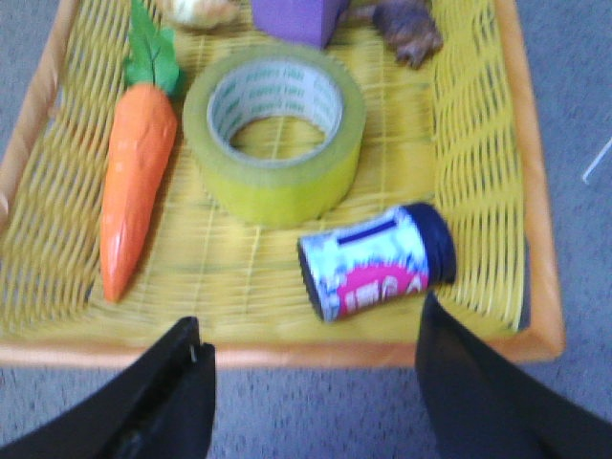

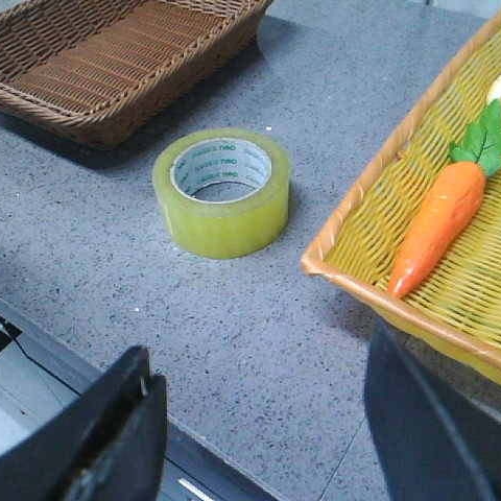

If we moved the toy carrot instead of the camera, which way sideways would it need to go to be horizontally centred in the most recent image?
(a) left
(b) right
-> (a) left
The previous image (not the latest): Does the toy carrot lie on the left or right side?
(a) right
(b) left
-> (b) left
